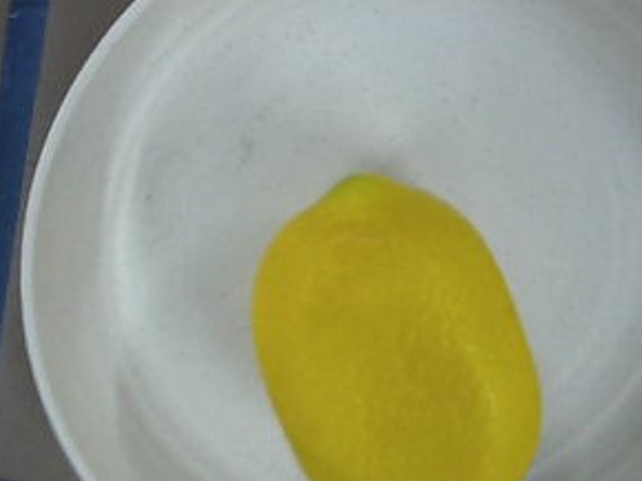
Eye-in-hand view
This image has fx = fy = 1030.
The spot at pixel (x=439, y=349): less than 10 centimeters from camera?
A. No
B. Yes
A. No

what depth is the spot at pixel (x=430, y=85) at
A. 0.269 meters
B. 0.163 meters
A. 0.269 meters

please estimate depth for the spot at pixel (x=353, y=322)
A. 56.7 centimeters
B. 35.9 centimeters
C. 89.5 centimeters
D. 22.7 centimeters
D. 22.7 centimeters

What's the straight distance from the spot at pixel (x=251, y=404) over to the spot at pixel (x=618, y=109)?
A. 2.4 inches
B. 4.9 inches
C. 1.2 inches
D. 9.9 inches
B. 4.9 inches

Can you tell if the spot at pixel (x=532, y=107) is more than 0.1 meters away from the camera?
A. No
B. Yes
B. Yes

